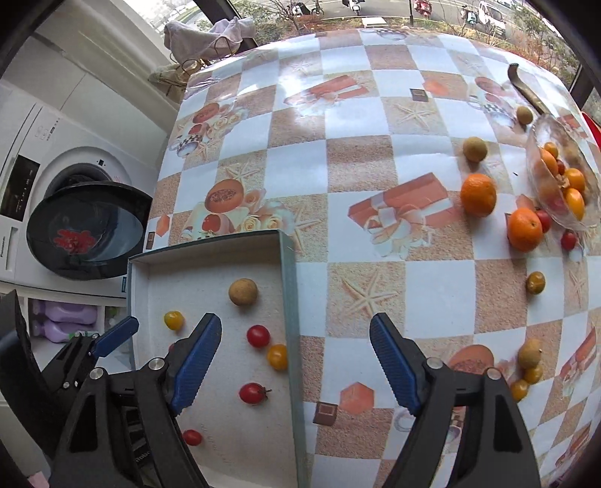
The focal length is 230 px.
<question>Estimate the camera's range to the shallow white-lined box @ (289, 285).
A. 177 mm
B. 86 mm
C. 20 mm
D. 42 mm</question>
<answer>A</answer>
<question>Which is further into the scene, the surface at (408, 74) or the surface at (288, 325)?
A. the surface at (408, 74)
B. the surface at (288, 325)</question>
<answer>A</answer>
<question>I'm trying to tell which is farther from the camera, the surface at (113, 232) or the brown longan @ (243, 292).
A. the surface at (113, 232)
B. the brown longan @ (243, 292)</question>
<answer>A</answer>
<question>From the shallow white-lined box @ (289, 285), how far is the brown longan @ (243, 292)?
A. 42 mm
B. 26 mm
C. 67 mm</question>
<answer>A</answer>
